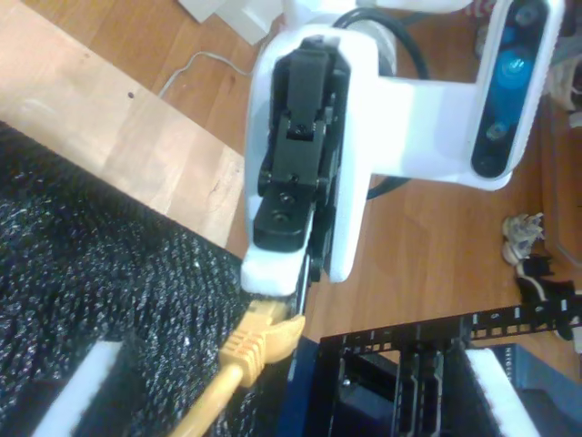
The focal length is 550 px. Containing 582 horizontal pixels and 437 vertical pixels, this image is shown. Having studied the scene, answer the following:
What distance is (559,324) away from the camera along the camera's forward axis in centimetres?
51.7

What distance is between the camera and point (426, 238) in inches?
96.32

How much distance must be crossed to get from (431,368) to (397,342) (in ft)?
0.20

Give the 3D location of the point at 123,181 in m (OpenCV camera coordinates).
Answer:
(-0.200, -0.040, 0.636)

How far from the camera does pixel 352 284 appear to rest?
203.1 centimetres

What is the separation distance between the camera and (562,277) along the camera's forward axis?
3.05 meters

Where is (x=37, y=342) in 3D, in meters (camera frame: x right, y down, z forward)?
(-0.204, 0.099, 0.438)

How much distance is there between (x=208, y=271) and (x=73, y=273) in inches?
5.35

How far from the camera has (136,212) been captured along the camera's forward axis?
52.0cm

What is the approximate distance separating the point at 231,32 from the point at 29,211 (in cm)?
165.6

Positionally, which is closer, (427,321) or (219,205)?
(427,321)

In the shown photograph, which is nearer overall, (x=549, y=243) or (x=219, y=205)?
(x=219, y=205)

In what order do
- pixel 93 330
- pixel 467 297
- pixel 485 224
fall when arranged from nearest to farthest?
1. pixel 93 330
2. pixel 467 297
3. pixel 485 224

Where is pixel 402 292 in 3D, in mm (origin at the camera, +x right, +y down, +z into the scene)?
(419, 305, 2222)

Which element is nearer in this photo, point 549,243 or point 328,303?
point 328,303

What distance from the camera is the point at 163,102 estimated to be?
700 millimetres

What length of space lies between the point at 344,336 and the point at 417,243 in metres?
1.75

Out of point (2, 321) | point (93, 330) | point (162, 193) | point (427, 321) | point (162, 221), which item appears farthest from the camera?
point (162, 193)

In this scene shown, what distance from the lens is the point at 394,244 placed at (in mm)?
2271

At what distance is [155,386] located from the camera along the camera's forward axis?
0.50 metres

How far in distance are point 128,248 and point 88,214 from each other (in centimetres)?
4.7

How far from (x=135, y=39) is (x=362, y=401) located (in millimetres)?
1356

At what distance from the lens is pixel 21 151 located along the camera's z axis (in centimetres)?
46.1
